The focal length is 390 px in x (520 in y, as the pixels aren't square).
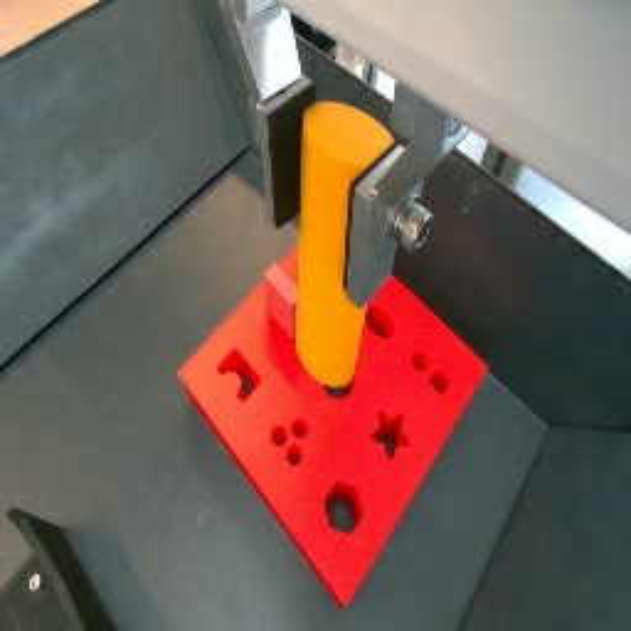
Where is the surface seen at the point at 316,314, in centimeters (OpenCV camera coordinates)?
(0.4, 0.0, 17.5)

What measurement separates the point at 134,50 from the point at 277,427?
0.42 meters

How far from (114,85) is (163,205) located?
0.420 feet

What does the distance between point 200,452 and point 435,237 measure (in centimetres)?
31.9

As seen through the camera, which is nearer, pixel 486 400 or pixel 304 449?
pixel 304 449

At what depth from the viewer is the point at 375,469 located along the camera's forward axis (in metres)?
0.36

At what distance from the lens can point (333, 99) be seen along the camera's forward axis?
1.526 feet

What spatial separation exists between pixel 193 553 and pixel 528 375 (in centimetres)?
38.2

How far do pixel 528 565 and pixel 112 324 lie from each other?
49.0 cm

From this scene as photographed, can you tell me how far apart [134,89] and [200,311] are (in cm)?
24.5

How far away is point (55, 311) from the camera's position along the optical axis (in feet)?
1.53

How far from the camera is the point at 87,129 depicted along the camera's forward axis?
0.48m

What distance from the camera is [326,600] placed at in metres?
0.36

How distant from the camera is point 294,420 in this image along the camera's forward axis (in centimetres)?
37.8

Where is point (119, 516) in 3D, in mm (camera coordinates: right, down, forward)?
(-191, 153, 386)

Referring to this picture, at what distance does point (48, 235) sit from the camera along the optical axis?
0.46 m

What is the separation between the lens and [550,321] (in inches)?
15.28

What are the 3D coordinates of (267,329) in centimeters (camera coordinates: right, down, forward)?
(-4.4, 1.1, 41.7)

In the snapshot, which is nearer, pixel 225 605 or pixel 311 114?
pixel 311 114

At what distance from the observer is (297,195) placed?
15.9 centimetres

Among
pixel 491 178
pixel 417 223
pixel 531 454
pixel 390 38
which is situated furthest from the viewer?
pixel 531 454

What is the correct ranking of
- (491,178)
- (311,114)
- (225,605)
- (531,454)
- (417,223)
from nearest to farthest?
(417,223), (311,114), (225,605), (491,178), (531,454)

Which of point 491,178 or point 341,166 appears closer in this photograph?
point 341,166
